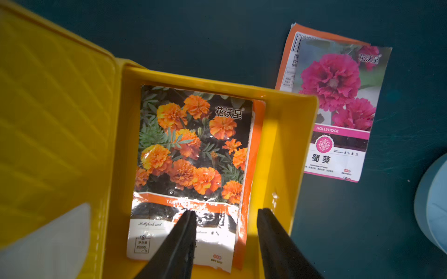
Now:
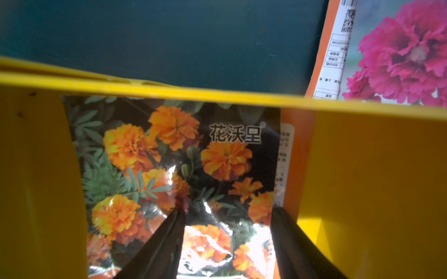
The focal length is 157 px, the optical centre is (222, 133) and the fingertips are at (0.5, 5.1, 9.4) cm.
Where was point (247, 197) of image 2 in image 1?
[232, 150]
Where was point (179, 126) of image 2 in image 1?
[199, 106]
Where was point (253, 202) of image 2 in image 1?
[235, 154]
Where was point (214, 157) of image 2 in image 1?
[216, 124]
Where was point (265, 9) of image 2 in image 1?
[247, 49]
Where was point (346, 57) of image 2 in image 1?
[294, 81]
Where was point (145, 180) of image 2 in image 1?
[176, 135]
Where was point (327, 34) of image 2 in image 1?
[283, 66]
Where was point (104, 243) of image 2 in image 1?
[144, 174]
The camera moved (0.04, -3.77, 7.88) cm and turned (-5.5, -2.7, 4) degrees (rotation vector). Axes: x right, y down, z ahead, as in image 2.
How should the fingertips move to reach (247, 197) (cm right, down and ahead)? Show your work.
In image 1: (232, 150)
Lens distortion: small
Corrected for the turn = (232, 150) rotated by (5.5, 2.7, -4) degrees = (240, 134)
Disparity in y = 134 - 197 = -63 px
Pixels from centre = 134 - 133 = 1 px
Depth = (focal length * move down - pixels from centre * move ahead) / disparity = (157 * (-3.77) - 1 * 7.88) / (-63) = (-591.89 - 7.88) / (-63) = -599.77 / (-63) = 9.5 cm
Right of the camera ≈ 1.5 cm
Down from the camera ≈ 3.6 cm
From the fingertips = (right, down, depth) - fingertips = (1.5, 3.6, 9.5) - (0.5, 5.1, 9.4) = (1.0, -1.5, 0.1) cm
Is that point where the fingertips would close? maybe
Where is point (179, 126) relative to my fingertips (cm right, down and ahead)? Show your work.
In image 1: (199, 106)
Lens distortion: small
Corrected for the turn = (199, 106) rotated by (5.5, 2.7, -4) degrees = (204, 92)
Disparity in y = 92 - 126 = -34 px
Pixels from centre = 92 - 133 = -41 px
Depth = (focal length * move down - pixels from centre * move ahead) / disparity = (157 * (-3.77) - (-41) * 7.88) / (-34) = (-591.89 - (-323.08)) / (-34) = -268.81 / (-34) = 7.9 cm
Right of the camera = (x - centre x) * depth / focal length = (179 - 222) * 7.9 / 157 = -2.2 cm
Down from the camera = (y - centre y) * depth / focal length = (126 - 133) * 7.9 / 157 = -0.4 cm
From the fingertips = (right, down, depth) - fingertips = (-2.2, -0.4, 7.9) - (0.5, 5.1, 9.4) = (-2.7, -5.5, -1.5) cm
Is that point where the fingertips would close? no
